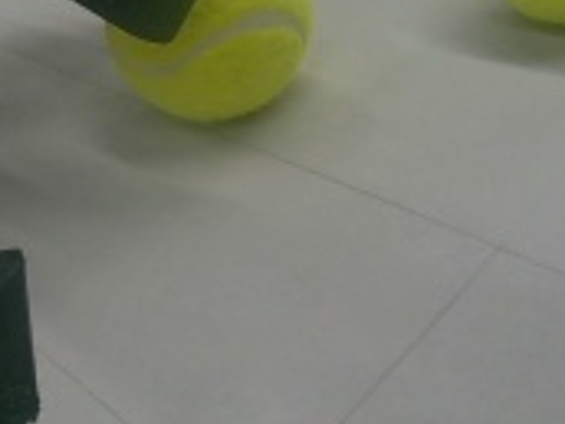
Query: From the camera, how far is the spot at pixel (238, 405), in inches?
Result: approximately 6.2 in
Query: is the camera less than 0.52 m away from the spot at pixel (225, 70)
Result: yep
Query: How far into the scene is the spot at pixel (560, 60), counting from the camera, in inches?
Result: approximately 9.5 in
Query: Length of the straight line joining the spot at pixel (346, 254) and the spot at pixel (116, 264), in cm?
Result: approximately 6.5 cm
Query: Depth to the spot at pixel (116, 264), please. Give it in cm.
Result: approximately 20.0 cm
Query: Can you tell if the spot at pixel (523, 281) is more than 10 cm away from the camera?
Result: yep
